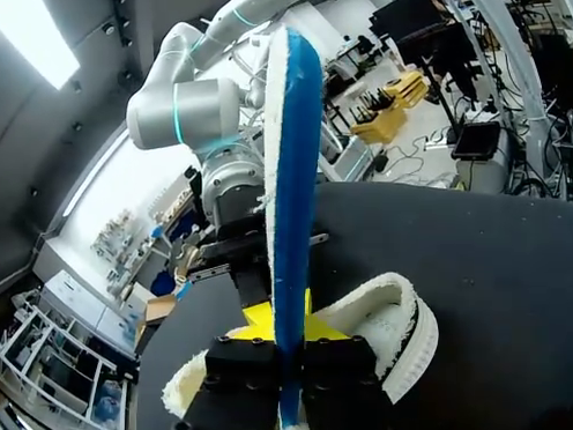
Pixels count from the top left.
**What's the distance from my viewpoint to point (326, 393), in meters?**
Its depth is about 0.060 meters.

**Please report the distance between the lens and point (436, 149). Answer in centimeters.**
That's 146.8 centimeters.

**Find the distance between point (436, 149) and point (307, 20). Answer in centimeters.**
Roughly 543.4 centimeters in a straight line.

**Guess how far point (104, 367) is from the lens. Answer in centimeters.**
The camera is 212.3 centimeters from point (104, 367).

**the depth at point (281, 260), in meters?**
About 0.065 meters from the camera.

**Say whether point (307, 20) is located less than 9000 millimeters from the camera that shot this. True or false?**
true

